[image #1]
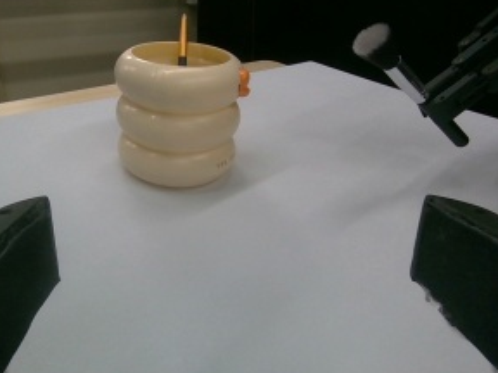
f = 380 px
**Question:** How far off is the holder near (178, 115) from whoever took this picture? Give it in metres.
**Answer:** Approximately 0.273 m.

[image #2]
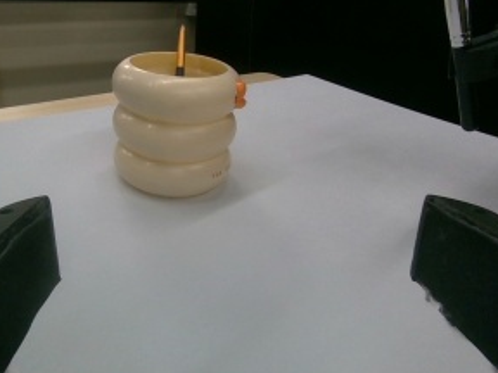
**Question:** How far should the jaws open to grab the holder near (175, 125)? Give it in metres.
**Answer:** Approximately 0.097 m.

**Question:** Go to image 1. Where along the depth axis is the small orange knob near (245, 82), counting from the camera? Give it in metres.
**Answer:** Approximately 0.283 m.

